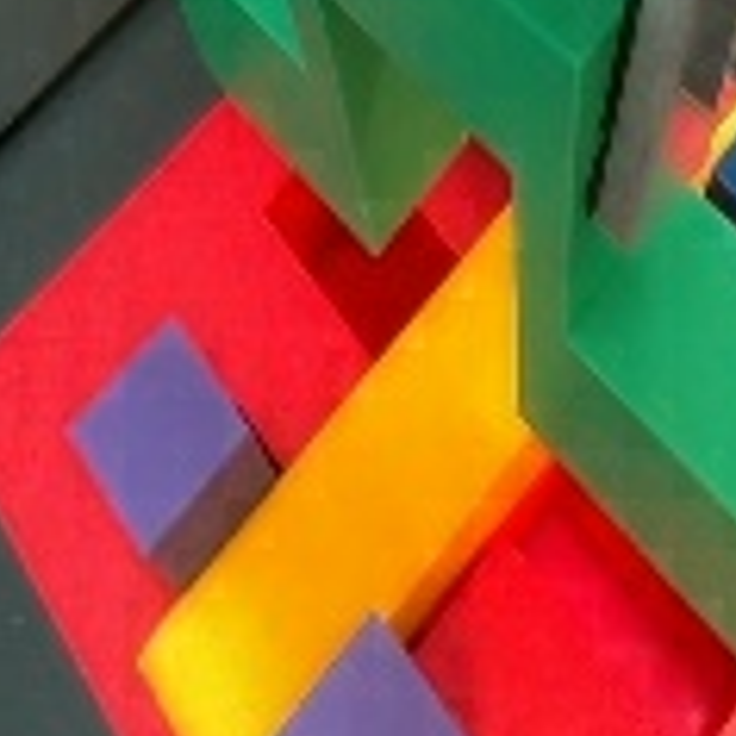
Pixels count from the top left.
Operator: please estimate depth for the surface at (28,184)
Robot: It's 14.8 inches away.
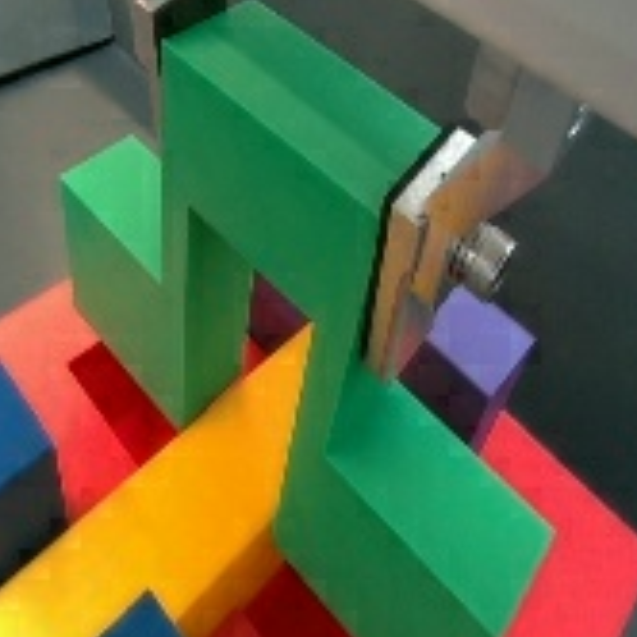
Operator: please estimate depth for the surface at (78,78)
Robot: It's 17.5 inches away.
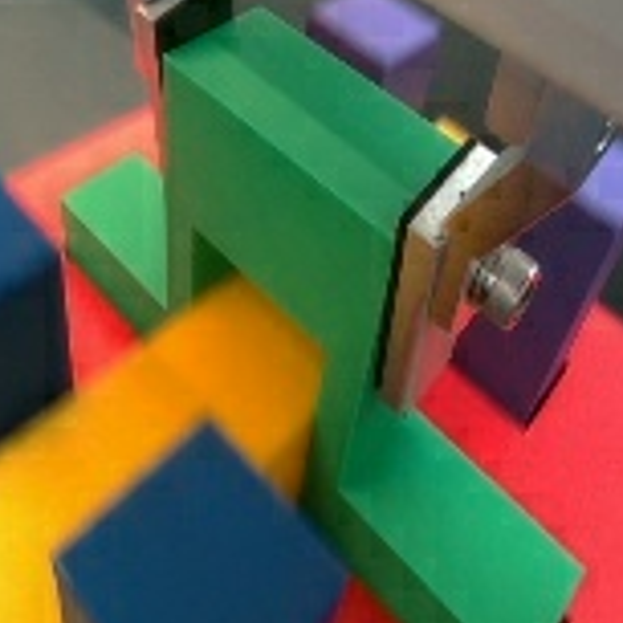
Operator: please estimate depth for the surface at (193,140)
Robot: It's 5.2 inches away.
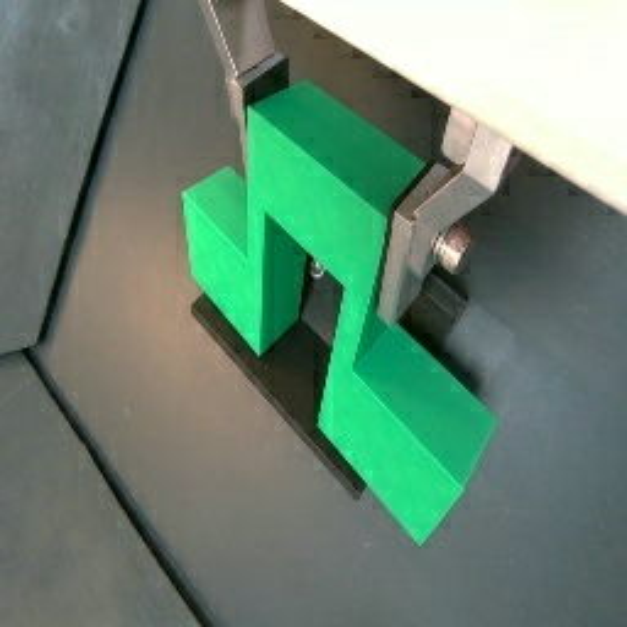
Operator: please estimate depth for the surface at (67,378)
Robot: It's 12.6 inches away.
